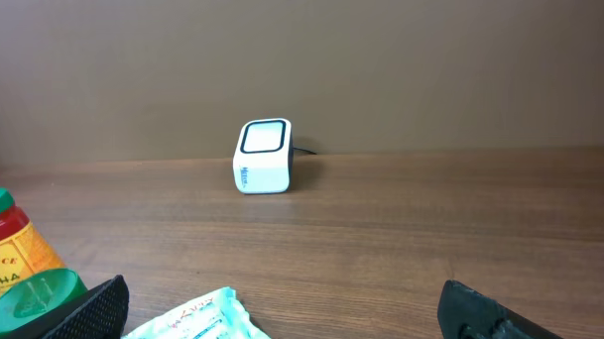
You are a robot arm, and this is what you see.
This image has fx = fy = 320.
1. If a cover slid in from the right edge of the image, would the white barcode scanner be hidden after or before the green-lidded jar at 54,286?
before
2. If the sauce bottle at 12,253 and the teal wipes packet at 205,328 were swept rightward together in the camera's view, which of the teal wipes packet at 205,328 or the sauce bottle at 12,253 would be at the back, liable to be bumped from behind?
the sauce bottle
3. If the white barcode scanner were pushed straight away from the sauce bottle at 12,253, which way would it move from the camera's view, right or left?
right
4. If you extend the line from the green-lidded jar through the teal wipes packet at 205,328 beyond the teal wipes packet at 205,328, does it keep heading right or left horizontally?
right
